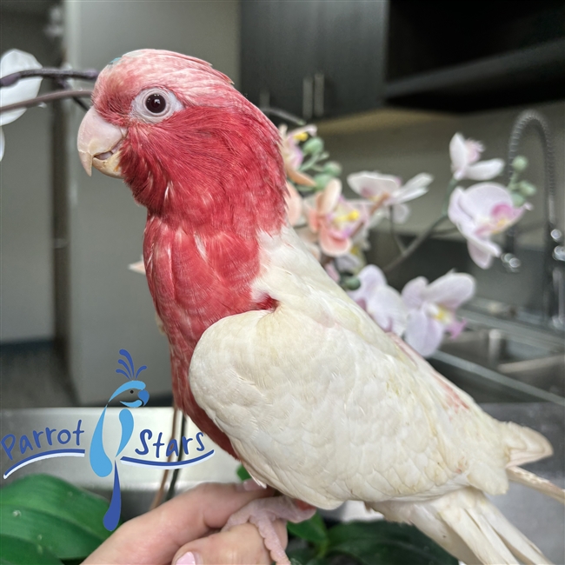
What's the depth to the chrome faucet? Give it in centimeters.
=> ~114.4 cm
